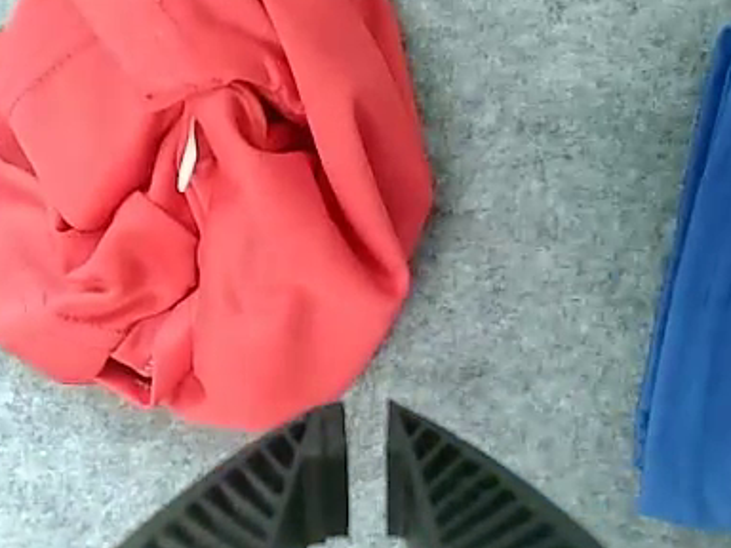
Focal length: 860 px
Range to the surface at (465, 434)? Use a full sentence. -> Seen from the camera, the surface at (465, 434) lies at a depth of 26.8 cm.
Depth estimate for the surface at (433, 120), please. Use a full sentence. -> The camera's distance to the surface at (433, 120) comes out to 26.9 cm.
ok so the surface at (75, 191) and the surface at (200, 69), which one is further away from the camera in this shot
Use a full sentence. -> Of the surface at (75, 191) and the surface at (200, 69), the one with the larger depth is the surface at (75, 191).
what depth is the surface at (63, 61) at
Use a full sentence. -> The estimated depth of the surface at (63, 61) from the camera is 23.3 cm.
what's the real distance the surface at (433, 120) to the surface at (75, 191)
Use a full sentence. -> As the crow flies, the surface at (433, 120) to the surface at (75, 191) is 10.8 cm.
Does the gap between the lens and the surface at (335, 271) exceed 9.4 cm? Return a boolean. -> True
Tell me if the surface at (355, 37) is nearer to the camera than 10 cm. Return a boolean. -> False
